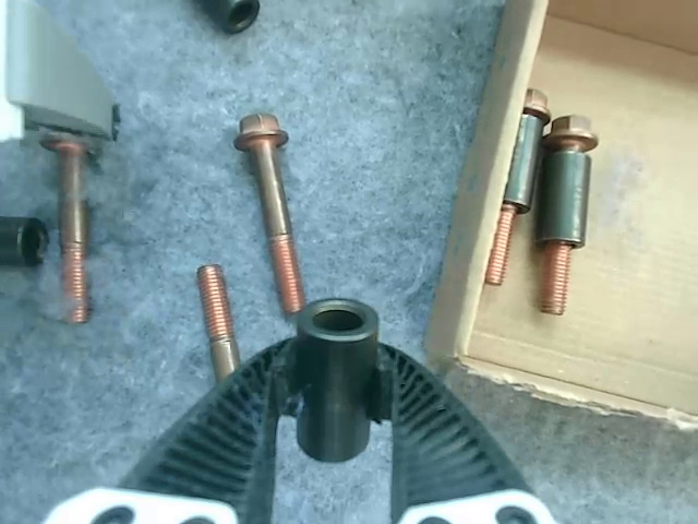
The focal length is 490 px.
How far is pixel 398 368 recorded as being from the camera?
0.12 meters

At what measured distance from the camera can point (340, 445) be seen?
4.68 inches

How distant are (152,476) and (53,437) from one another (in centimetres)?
12.9

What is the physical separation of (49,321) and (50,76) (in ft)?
0.33

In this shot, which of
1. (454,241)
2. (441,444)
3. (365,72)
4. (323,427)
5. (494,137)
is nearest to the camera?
(441,444)

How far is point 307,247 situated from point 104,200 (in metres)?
0.08

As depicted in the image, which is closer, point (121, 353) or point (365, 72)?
point (121, 353)

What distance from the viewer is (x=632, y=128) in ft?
0.67

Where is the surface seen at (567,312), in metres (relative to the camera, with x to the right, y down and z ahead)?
(0.081, 0.020, 0.193)

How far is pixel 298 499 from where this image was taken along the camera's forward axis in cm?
17.9

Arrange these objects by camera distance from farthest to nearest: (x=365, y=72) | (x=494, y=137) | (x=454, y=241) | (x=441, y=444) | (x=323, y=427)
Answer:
1. (x=365, y=72)
2. (x=454, y=241)
3. (x=494, y=137)
4. (x=323, y=427)
5. (x=441, y=444)

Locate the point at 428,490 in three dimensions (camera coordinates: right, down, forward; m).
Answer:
(0.011, 0.037, 0.079)

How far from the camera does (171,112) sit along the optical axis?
196mm

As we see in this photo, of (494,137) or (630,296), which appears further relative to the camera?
(630,296)

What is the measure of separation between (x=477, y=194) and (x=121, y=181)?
0.441 ft

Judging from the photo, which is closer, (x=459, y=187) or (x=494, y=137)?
(x=494, y=137)

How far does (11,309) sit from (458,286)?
163 millimetres

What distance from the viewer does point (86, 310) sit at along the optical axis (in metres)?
0.18

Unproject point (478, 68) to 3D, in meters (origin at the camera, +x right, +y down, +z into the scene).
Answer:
(0.049, -0.081, 0.207)

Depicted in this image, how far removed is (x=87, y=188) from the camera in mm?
190

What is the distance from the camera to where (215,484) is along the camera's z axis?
0.259 feet

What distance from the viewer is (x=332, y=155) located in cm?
19.8

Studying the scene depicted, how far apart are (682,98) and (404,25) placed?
122 mm
